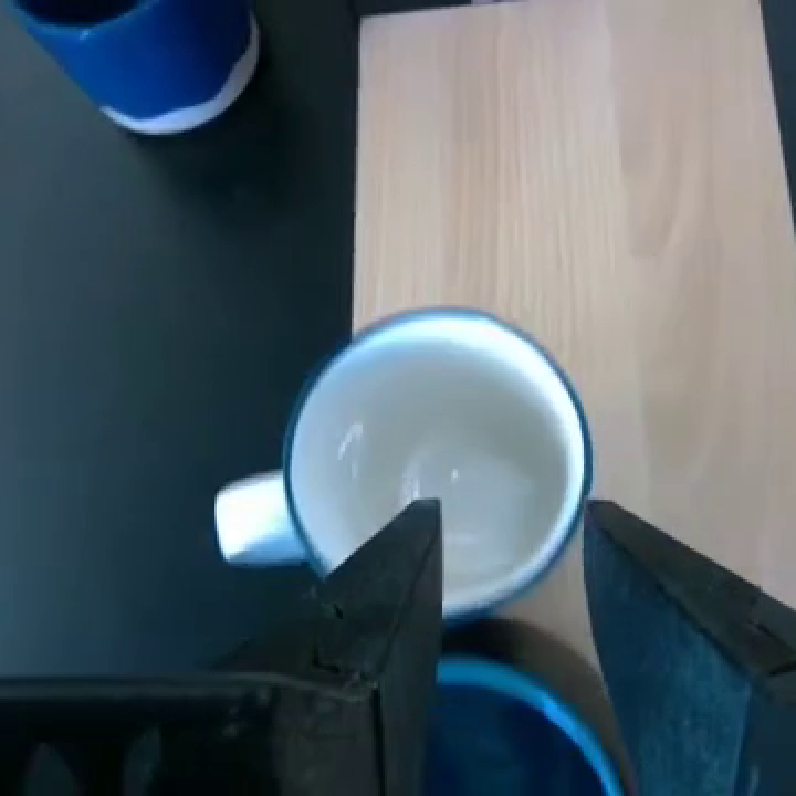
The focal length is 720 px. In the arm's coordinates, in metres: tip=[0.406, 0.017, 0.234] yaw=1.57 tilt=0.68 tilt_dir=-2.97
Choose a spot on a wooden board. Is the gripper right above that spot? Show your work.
Wooden board: at (571, 175)
Going straight down, the gripper lands at: (531, 575)
Offset right in the image ≈ 0.022 m
Offset up in the image ≈ 0.179 m
Image right, in the arm's axes = (cos(yaw), sin(yaw)) = (cos(1.57), sin(1.57)) = (0.001, 1.000)
Image up, in the arm's axes = (-sin(yaw), cos(yaw)) = (-1.000, 0.001)
Move = offset right · image right + offset up · image up = 0.022 · (0.001, 1.000) + 0.179 · (-1.000, 0.001) = (-0.179, 0.022) m
Goal = tip + move = (0.406, 0.017) + (-0.179, 0.022) = (0.227, 0.039) m
Length of the move = √((-0.179)² + 0.022²) = 0.180 m
Lined up (within 0.02 m)? 0.180 ≥ 0.02, so no
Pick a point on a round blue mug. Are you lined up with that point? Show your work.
Round blue mug: at (160, 56)
Going straight down, the gripper lands at: (531, 575)
Offset right in the image ≈ -0.176 m
Offset up in the image ≈ 0.260 m
Image right, in the arm's axes = (cos(yaw), sin(yaw)) = (cos(1.57), sin(1.57)) = (0.001, 1.000)
Image up, in the arm's axes = (-sin(yaw), cos(yaw)) = (-1.000, 0.001)
Move = offset right · image right + offset up · image up = -0.176 · (0.001, 1.000) + 0.260 · (-1.000, 0.001) = (-0.260, -0.176) m
Goal = tip + move = (0.406, 0.017) + (-0.260, -0.176) = (0.146, -0.159) m
Length of the move = √((-0.260)² + (-0.176)²) = 0.314 m
Lined up (within 0.02 m)? 0.314 ≥ 0.02, so no
